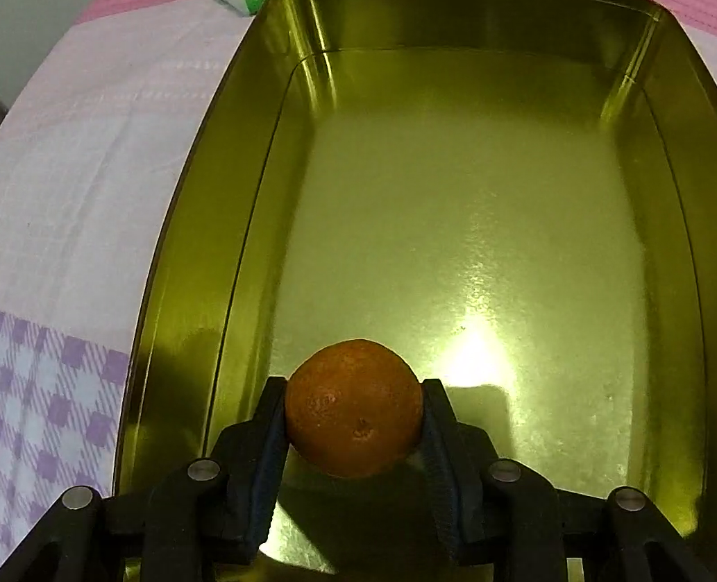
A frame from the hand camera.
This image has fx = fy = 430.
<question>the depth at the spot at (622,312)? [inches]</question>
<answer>Depth: 5.0 inches.</answer>
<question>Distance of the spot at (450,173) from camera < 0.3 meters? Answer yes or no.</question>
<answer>Yes</answer>
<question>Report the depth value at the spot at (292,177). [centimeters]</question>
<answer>The depth is 16.2 centimeters.</answer>
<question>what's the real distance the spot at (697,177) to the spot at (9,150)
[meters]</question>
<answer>About 0.389 meters, straight-line.</answer>
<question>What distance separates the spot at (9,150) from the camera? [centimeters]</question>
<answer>Roughly 21.3 centimeters from the viewpoint.</answer>
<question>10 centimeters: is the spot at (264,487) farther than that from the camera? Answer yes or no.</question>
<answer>No</answer>
